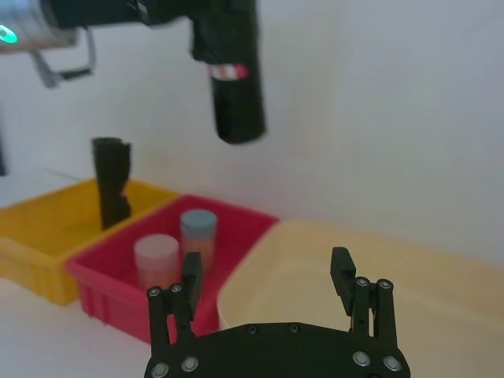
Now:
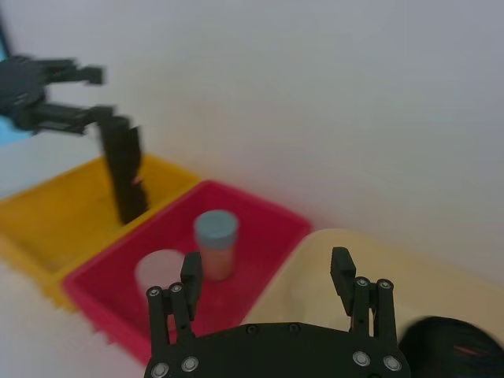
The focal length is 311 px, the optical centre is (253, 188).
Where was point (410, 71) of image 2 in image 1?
[351, 65]
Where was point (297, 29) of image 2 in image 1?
[266, 42]
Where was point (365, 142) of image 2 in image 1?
[325, 124]
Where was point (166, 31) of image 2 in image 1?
[158, 52]
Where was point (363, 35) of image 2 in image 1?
[315, 43]
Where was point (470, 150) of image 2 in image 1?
[401, 120]
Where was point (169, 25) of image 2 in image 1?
[160, 47]
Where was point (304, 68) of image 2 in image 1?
[273, 72]
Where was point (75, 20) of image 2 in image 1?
[72, 50]
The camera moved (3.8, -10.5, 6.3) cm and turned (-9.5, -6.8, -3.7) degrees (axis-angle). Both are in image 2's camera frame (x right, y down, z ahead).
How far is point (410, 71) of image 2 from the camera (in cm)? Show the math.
In image 1: (351, 65)
Lens distortion: small
Corrected for the turn = (351, 65) rotated by (9.5, 6.8, 3.7) degrees = (415, 1)
Shift in y = 1 - 71 = -70 px
Pixels from centre = 1 - 188 = -187 px
Depth = (focal length * move down - pixels from centre * move ahead) / shift = (311 * (-10.5) - (-187) * 6.3) / (-70) = (-3265.5 - (-1178.1)) / (-70) = -2087.4 / (-70) = 29.8 cm
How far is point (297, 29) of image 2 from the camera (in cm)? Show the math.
In image 1: (266, 42)
Lens distortion: small
Corrected for the turn = (266, 42) rotated by (9.5, 6.8, 3.7) degrees = (319, -27)
Shift in y = -27 - 29 = -56 px
Pixels from centre = -27 - 188 = -215 px
Depth = (focal length * move down - pixels from centre * move ahead) / shift = (311 * (-10.5) - (-215) * 6.3) / (-56) = (-3265.5 - (-1354.5)) / (-56) = -1911 / (-56) = 34.1 cm
